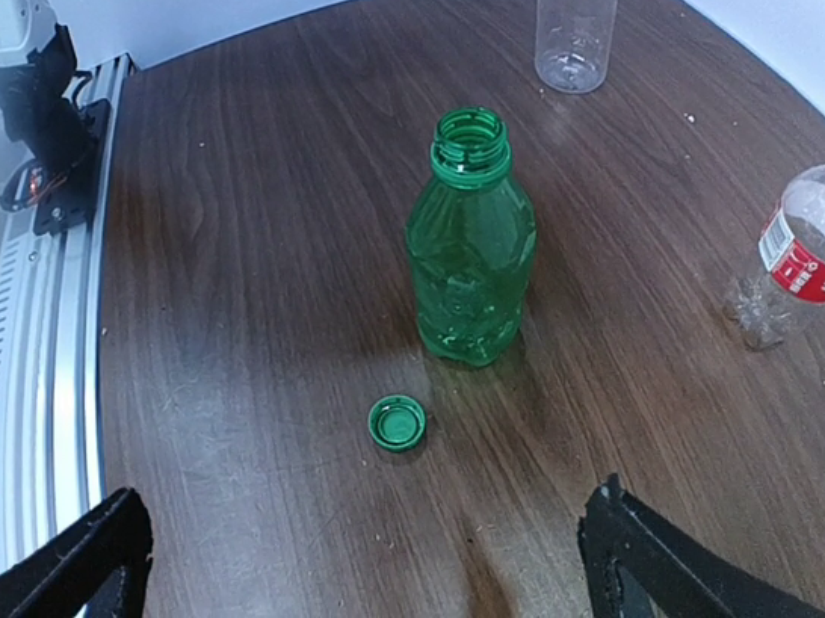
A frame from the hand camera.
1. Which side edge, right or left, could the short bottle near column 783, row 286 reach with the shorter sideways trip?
Right
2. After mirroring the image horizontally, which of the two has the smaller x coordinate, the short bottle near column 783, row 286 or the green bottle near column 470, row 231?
The short bottle
